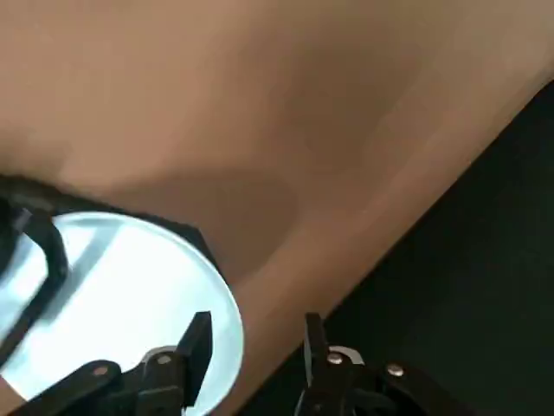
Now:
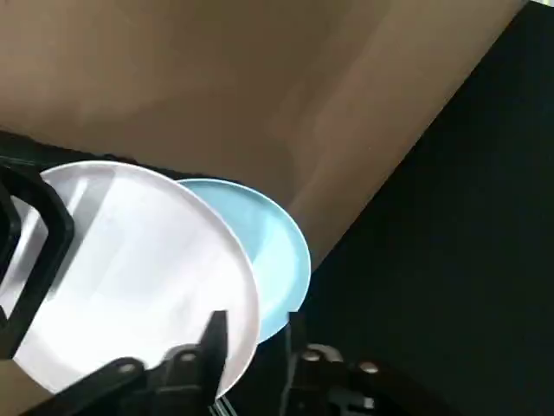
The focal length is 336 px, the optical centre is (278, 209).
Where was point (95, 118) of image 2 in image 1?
[0, 132]
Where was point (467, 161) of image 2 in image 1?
[479, 241]
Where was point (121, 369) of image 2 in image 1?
on the gripper
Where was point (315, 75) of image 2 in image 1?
[289, 123]
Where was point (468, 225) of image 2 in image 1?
[477, 315]
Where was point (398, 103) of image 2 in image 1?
[398, 167]
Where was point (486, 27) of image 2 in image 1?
[502, 100]
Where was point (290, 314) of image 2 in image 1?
on the gripper
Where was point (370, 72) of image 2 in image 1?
[359, 128]
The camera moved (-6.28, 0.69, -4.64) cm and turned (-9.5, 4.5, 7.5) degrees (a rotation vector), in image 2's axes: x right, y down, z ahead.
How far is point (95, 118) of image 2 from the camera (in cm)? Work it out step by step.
Same point in image 1: (0, 132)
Lens distortion: small
Without the rotation = (0, 132) rotated by (9.5, -4.5, -7.5) degrees = (-75, 107)
Parallax in x = -75 − 95 = -170 px
Pixels from centre = -75 − 278 = -353 px
Depth = (focal length × move right − pixels from centre × move ahead) / parallax = (336 × (-6.28) − (-353) × (-4.64)) / (-170) = (-2110.08 − 1637.92) / (-170) = -3748 / (-170) = 22.0 cm
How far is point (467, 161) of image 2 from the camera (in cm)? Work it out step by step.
Same point in image 1: (479, 241)
Lens distortion: small
Without the rotation = (479, 241) rotated by (9.5, -4.5, -7.5) degrees = (444, 161)
Parallax in x = 444 − 467 = -23 px
Pixels from centre = 444 − 278 = 166 px
Depth = (focal length × move right − pixels from centre × move ahead) / parallax = (336 × (-6.28) − 166 × (-4.64)) / (-23) = (-2110.08 − (-770.24)) / (-23) = -1339.84 / (-23) = 58.3 cm
